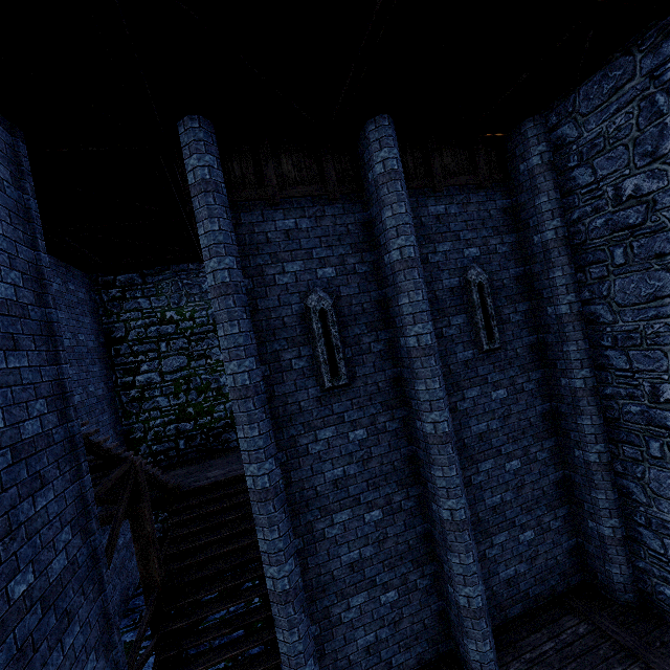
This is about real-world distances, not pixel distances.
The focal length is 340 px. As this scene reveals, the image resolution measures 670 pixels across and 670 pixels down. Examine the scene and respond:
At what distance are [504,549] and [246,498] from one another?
19.9 feet

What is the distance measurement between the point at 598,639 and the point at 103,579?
834 centimetres

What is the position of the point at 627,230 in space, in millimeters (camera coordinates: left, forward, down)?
(-4930, 5645, -1755)

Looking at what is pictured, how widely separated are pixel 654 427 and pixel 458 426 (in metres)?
3.22

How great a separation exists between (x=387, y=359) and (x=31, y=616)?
17.8 ft

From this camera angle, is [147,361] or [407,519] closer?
[407,519]

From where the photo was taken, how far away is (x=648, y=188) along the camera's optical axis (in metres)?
5.27

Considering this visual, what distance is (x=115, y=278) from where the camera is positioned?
37.9 ft

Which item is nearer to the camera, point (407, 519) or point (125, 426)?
point (407, 519)

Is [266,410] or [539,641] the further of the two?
[539,641]

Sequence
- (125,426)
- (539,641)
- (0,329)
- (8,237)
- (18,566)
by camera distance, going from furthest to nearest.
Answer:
1. (125,426)
2. (539,641)
3. (8,237)
4. (0,329)
5. (18,566)

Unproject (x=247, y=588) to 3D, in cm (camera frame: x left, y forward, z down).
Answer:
(183, 702, 532)

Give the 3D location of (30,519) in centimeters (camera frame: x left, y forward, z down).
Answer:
(302, 333, 183)

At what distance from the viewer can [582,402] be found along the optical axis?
262 inches

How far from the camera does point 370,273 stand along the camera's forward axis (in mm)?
6312

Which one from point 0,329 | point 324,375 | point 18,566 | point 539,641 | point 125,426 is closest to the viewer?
point 18,566

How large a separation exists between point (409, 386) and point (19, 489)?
17.2 feet

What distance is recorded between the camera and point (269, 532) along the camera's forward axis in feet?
15.7

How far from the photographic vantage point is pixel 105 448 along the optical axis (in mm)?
5605

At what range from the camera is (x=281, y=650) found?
4887mm

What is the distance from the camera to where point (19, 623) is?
2.94 meters

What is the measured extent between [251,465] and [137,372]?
29.0 feet

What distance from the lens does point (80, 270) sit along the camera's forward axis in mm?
10766
